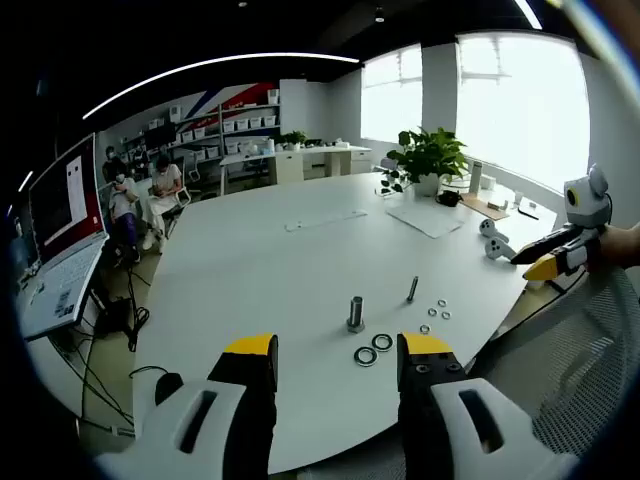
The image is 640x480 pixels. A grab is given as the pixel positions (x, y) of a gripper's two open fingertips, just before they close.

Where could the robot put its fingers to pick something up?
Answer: [[343, 317], [368, 309]]

